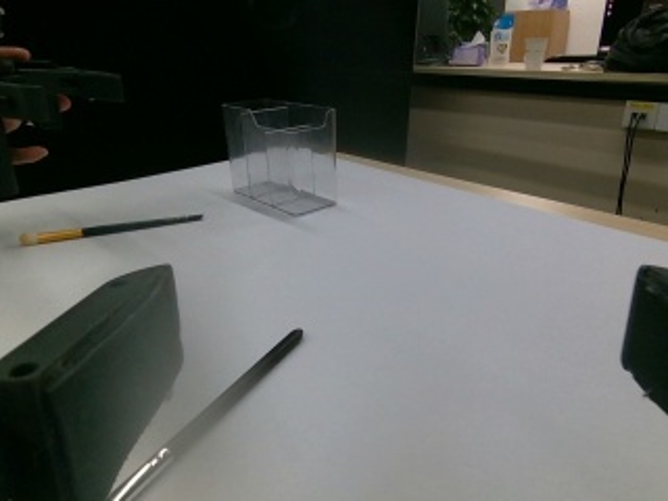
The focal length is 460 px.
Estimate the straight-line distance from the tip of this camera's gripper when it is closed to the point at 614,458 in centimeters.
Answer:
14.8

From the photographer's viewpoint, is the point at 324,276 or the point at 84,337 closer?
the point at 84,337

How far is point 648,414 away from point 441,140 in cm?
158.1

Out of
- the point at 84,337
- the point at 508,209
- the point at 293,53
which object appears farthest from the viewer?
the point at 293,53

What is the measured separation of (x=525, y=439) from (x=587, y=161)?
4.689 ft

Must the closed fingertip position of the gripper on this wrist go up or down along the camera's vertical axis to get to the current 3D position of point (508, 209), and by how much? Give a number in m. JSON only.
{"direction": "up", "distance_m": 0.049}

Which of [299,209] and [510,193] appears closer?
[299,209]

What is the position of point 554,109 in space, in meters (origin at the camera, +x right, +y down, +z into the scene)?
(0.695, -0.445, 1.389)

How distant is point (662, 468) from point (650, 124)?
1.376 m

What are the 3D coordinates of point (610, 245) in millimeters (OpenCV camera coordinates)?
(236, -4, 372)

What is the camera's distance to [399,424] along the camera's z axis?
0.680ft

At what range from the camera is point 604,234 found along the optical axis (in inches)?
15.53

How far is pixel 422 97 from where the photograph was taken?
5.491ft

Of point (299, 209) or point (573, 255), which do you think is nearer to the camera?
point (573, 255)

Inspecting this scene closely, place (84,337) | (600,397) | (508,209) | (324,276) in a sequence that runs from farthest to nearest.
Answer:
(508,209)
(324,276)
(600,397)
(84,337)

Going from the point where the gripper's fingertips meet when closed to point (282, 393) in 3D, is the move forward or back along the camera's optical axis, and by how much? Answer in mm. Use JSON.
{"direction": "forward", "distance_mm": 120}

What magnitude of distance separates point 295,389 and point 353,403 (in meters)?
0.032

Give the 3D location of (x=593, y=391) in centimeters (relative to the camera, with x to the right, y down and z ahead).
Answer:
(13.0, 7.0, 21.8)

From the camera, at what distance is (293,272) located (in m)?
0.351

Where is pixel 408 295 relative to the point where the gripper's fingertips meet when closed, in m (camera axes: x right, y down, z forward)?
(0.037, 0.025, 0.202)

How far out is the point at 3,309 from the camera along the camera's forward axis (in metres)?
0.319

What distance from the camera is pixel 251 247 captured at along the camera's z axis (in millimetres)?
398

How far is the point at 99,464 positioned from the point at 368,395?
0.173 meters

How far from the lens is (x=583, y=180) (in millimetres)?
1406

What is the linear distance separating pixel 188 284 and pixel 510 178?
144.9 cm

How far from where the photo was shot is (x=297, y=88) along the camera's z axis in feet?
3.661

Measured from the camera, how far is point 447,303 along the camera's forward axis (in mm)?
300
